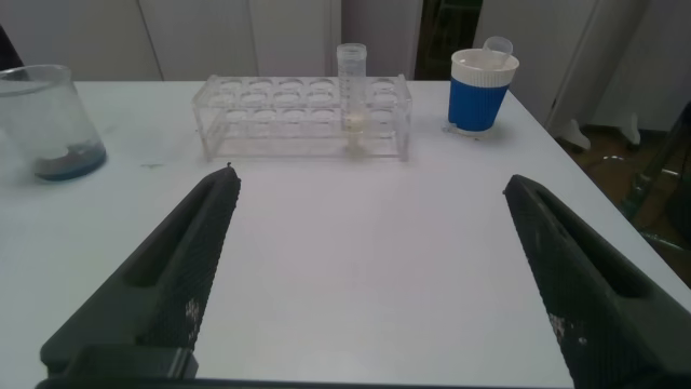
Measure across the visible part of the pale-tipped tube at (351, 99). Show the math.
True size ≈ 12.1 cm
Edges: (351, 43), (351, 155)
Size in the image = 155 - 43 = 112 px
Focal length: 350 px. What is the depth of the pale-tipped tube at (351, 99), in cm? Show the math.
Distance from the camera = focal length · true size / size in the image = 350 · 12.1 / 112 = 37.8 cm
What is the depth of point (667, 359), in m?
0.062
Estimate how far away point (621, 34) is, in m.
1.495
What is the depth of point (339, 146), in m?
0.421
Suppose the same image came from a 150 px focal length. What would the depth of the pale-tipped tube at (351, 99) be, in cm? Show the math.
Distance from the camera = focal length · true size / size in the image = 150 · 12.1 / 112 = 16.2 cm
